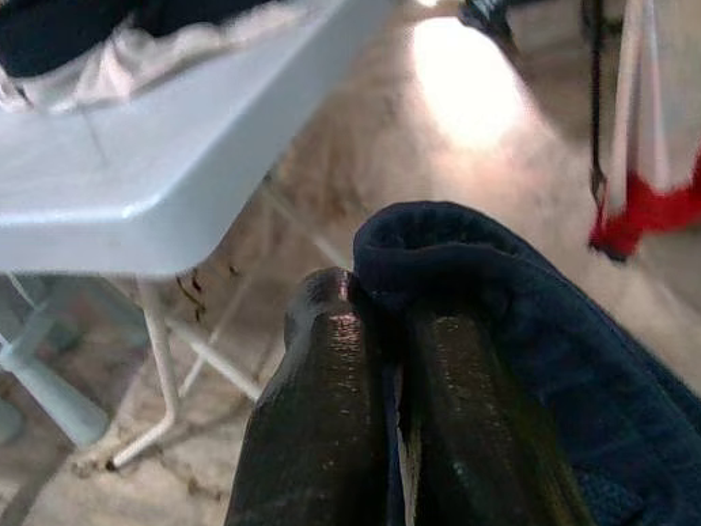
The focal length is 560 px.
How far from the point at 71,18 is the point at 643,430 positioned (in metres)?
0.420

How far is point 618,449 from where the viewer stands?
0.088 m

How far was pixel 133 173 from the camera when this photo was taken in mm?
293

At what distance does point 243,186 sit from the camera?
30.8 cm

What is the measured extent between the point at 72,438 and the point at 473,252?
1.174 m

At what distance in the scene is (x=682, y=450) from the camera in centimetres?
8.6

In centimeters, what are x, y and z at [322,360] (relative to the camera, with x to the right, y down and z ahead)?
(-0.3, 1.2, 6.6)

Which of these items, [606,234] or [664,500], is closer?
[664,500]

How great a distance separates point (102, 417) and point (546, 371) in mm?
1160

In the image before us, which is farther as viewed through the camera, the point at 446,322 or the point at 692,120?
the point at 692,120

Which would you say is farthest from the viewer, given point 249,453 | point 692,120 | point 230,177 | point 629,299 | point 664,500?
point 629,299

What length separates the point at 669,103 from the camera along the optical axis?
0.666 meters

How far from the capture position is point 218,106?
321 mm

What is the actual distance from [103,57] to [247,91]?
13.3 centimetres

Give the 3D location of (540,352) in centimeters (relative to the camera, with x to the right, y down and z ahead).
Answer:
(2.9, 1.4, 8.5)

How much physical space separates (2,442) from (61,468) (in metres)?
0.187

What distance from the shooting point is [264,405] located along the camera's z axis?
0.210ft

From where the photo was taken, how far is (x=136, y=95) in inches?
14.61

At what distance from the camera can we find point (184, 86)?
1.174 feet

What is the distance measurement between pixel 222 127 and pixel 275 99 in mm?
45

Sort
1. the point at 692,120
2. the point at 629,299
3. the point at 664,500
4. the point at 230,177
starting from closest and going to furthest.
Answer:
the point at 664,500
the point at 230,177
the point at 692,120
the point at 629,299

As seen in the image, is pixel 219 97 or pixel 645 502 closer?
pixel 645 502

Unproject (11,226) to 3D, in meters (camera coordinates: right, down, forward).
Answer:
(-0.191, -0.021, 0.307)
